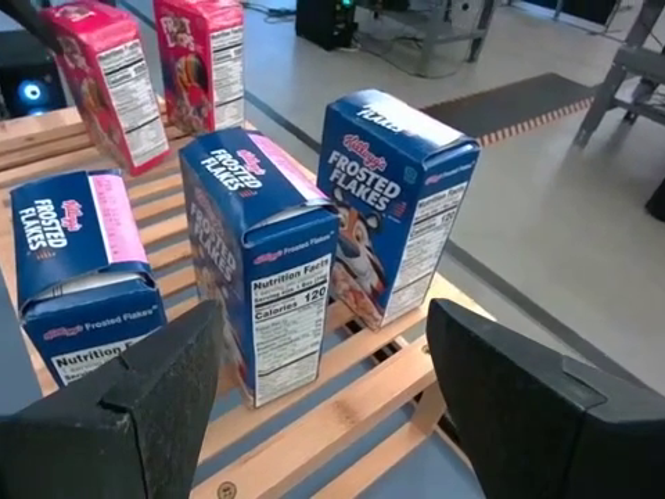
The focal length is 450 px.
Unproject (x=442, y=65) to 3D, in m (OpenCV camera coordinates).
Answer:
(0.850, -1.432, 3.564)

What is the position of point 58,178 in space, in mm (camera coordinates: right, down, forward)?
(-107, -28, 166)

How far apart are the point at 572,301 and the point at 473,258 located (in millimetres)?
394

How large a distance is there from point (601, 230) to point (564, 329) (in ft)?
2.399

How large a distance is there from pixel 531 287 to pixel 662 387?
506mm

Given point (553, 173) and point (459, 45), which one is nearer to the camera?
point (553, 173)

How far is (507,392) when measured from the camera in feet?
0.252

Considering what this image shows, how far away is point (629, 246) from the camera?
2.100 meters

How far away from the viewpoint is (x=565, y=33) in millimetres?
4503

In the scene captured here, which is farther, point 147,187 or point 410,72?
point 410,72

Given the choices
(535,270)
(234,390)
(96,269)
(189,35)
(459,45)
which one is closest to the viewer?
(96,269)

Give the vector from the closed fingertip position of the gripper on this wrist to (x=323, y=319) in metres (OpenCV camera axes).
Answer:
(-0.005, 0.016, 0.104)

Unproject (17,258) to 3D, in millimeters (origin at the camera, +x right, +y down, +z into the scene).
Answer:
(-103, 3, 138)

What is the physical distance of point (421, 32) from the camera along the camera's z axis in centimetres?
349.1

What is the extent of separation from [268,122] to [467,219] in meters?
1.280

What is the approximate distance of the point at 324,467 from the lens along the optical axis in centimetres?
38.8

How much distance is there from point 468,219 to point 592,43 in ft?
10.891

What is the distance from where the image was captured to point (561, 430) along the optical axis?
0.065 m

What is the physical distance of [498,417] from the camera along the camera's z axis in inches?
3.15

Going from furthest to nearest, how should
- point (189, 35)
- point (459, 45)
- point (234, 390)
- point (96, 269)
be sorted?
point (459, 45) → point (189, 35) → point (234, 390) → point (96, 269)

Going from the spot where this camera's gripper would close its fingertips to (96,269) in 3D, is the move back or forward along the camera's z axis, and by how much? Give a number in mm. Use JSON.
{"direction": "forward", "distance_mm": 23}

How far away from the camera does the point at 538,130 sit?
290.9cm

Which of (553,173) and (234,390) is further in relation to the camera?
(553,173)

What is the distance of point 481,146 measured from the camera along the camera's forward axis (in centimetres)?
269.1

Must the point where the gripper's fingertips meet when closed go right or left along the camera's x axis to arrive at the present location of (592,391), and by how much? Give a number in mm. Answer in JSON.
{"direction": "right", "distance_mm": 35}

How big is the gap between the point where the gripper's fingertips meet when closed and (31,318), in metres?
0.092

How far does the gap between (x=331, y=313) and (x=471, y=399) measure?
0.210 m
